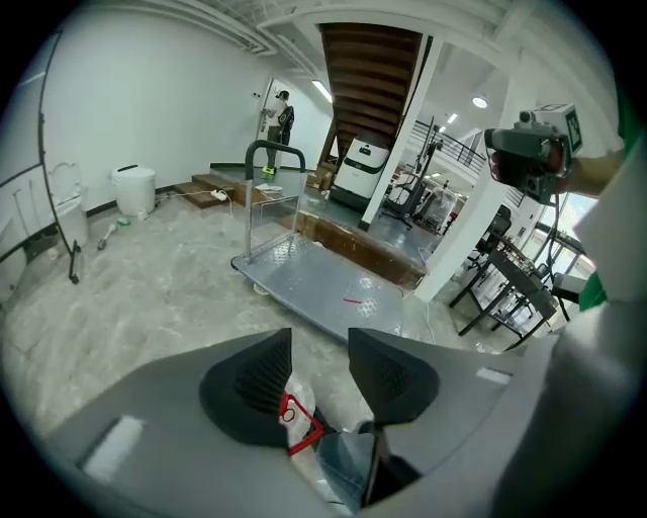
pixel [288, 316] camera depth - 893 millimeters
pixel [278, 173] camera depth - 2931 millimeters
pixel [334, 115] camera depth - 2418 millimeters
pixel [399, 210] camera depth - 3340 millimeters
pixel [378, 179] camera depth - 2020 millimeters
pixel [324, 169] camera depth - 2708 millimeters
